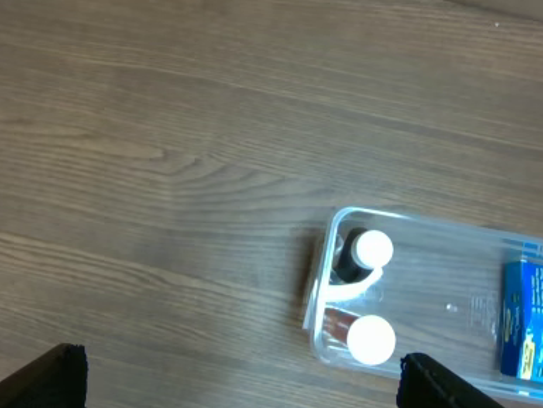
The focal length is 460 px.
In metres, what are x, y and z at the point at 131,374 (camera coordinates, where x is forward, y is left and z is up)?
(0.440, 0.138, -0.168)

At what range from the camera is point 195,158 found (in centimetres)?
48.8

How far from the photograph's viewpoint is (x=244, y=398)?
0.45m

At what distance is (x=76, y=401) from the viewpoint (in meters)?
0.09

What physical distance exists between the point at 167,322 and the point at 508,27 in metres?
0.52

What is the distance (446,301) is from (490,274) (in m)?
0.06

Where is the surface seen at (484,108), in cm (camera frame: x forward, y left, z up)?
(53.9, -24.2, 11.0)

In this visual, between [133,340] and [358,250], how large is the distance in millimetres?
241

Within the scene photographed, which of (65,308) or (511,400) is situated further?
(511,400)

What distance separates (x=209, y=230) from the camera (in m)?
0.47

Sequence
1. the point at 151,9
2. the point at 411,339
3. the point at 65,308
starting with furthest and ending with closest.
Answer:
the point at 151,9, the point at 411,339, the point at 65,308

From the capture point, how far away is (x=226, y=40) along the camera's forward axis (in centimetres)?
51.8

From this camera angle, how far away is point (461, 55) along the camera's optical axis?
0.55 meters

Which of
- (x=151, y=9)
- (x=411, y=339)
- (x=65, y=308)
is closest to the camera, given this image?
(x=65, y=308)

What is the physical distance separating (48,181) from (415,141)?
0.40 m

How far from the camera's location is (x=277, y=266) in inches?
18.77

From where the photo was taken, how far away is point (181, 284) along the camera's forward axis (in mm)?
462

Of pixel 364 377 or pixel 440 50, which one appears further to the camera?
pixel 440 50

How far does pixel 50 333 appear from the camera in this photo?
0.44m

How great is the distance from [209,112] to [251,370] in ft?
0.90

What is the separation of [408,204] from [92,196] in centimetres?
33.7

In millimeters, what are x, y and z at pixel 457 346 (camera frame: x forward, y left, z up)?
(483, -191, -147)

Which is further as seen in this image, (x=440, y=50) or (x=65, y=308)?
(x=440, y=50)
